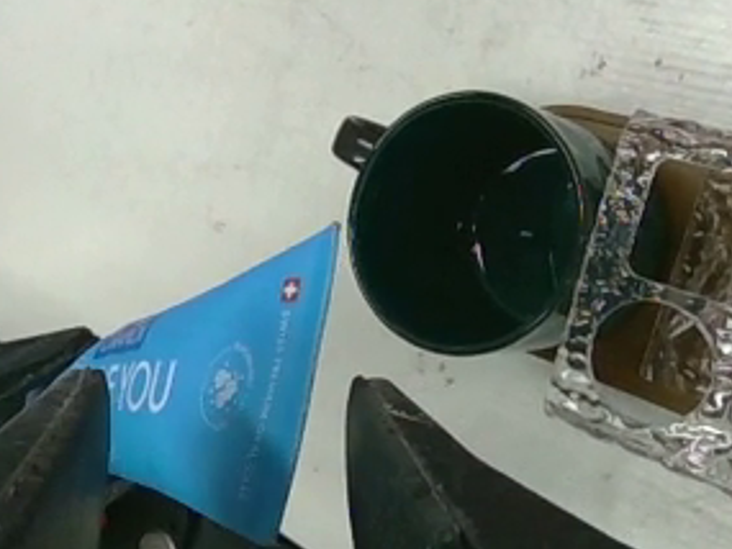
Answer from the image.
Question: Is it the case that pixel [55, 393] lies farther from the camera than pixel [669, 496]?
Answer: Nope.

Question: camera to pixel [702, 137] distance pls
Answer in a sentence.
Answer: The camera sees pixel [702, 137] at a depth of 303 mm.

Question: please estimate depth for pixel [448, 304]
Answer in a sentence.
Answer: From where the picture was taken, pixel [448, 304] is about 390 mm away.

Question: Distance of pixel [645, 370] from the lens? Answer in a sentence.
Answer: Looking through the camera, pixel [645, 370] is about 314 mm away.

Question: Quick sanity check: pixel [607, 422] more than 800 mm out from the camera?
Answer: Nope.

